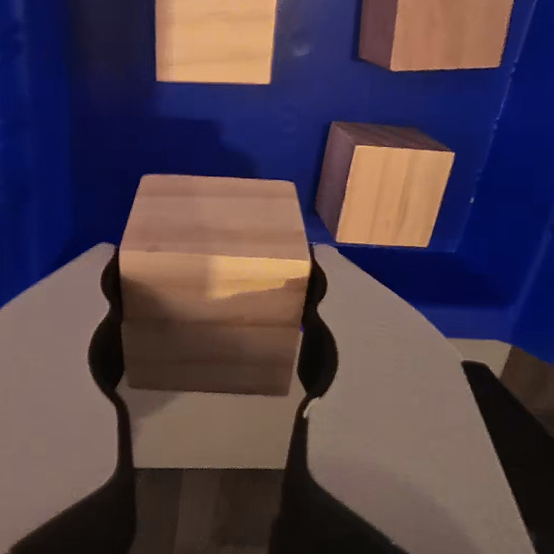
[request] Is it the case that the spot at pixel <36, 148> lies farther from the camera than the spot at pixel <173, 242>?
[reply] yes
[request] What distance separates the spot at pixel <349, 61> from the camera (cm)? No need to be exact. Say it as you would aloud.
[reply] twenty-four centimetres
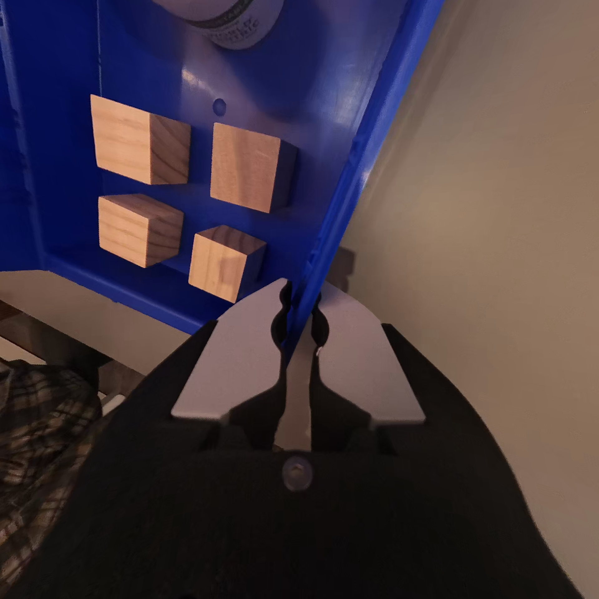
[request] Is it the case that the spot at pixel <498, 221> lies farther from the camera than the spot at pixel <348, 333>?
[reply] yes
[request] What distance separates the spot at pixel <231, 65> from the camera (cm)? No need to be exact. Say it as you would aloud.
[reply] fifteen centimetres
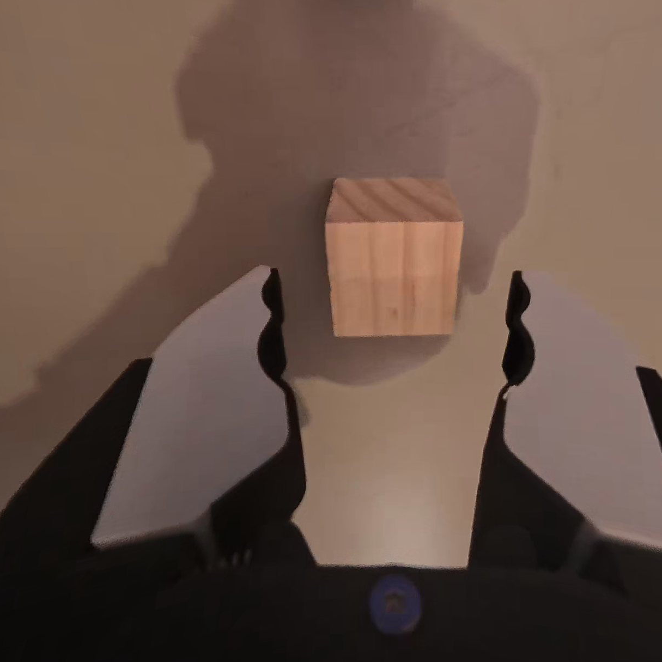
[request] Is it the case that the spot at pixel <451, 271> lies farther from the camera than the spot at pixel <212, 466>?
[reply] yes
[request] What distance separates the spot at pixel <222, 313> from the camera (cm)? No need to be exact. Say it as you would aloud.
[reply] eleven centimetres
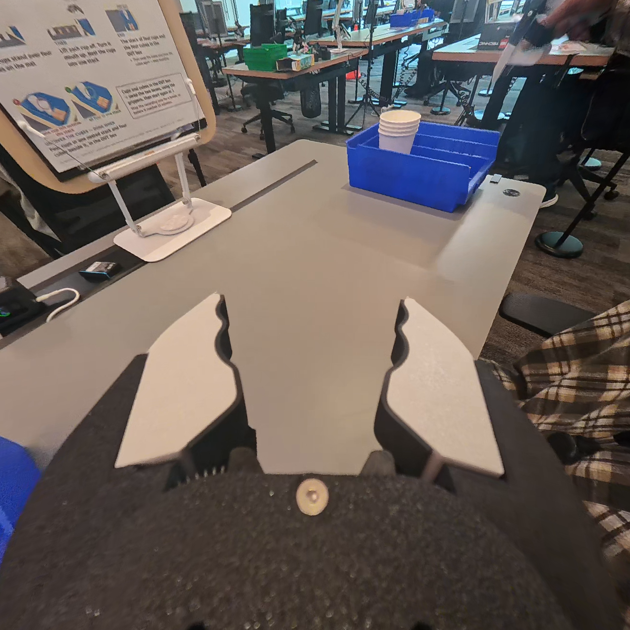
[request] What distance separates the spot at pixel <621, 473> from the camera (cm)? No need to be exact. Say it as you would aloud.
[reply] twenty-two centimetres
